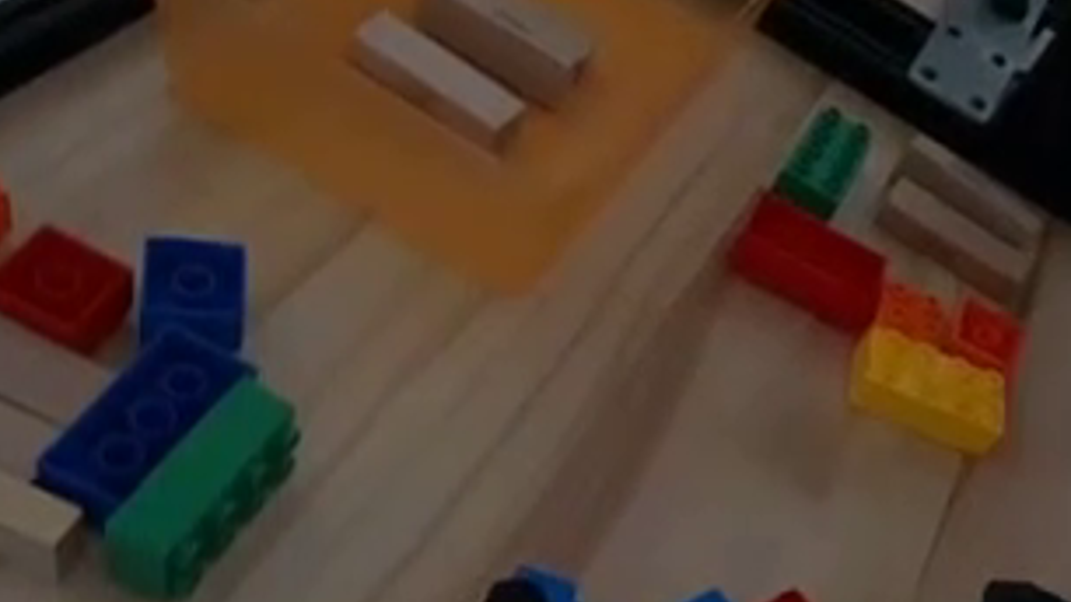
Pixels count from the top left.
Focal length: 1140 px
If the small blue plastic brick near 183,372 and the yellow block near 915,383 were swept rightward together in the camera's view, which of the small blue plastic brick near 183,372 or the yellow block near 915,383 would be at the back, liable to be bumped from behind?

The small blue plastic brick.

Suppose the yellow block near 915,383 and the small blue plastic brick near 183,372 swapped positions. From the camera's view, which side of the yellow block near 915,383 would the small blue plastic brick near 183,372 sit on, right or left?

Right.

